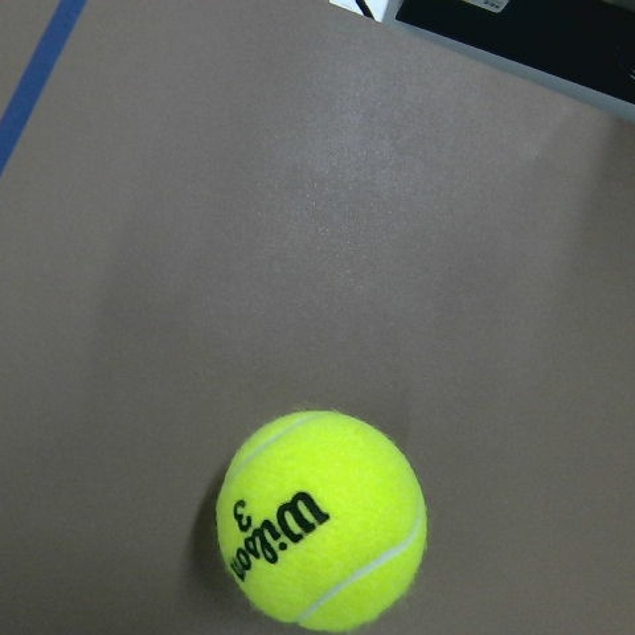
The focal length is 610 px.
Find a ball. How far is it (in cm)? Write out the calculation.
Position in the image: (322, 512)
Opposite edges: (222, 487), (422, 554)
Apparent size = √((422 − 222)² + (554 − 487)²) = 211 px
True size ≈ 6.4 cm
Distance = focal length × true size ÷ apparent size = 610 × 6.4 ÷ 211 = 18.5 cm
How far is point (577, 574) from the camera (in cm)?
24.2
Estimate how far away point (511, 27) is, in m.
0.351
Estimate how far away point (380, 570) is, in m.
0.176
